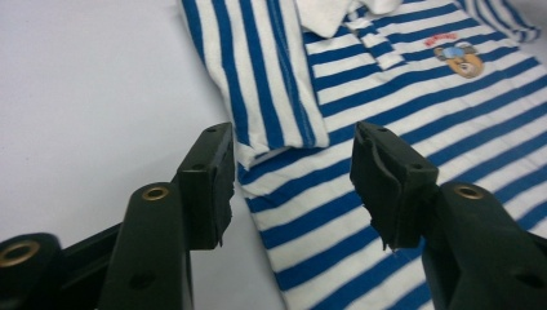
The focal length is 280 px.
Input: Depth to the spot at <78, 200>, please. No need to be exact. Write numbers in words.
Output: Thirteen centimetres.
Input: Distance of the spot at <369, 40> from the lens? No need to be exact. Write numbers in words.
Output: Twenty centimetres.
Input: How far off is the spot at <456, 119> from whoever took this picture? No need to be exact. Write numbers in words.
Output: Nineteen centimetres.
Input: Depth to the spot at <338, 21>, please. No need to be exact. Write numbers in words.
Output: Twenty centimetres.
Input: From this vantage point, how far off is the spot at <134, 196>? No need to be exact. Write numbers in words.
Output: Seven centimetres.
